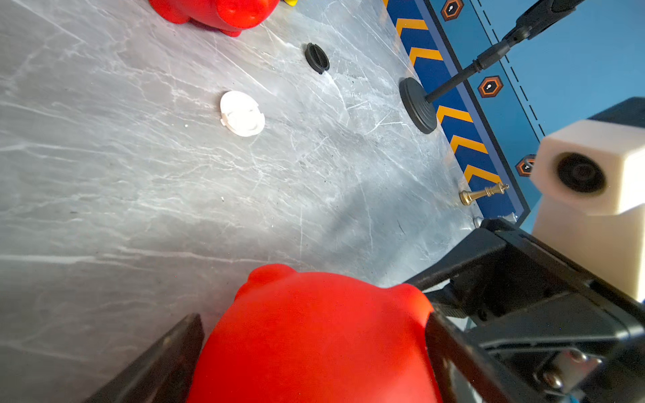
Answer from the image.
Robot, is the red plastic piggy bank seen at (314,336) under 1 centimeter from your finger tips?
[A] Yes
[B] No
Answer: B
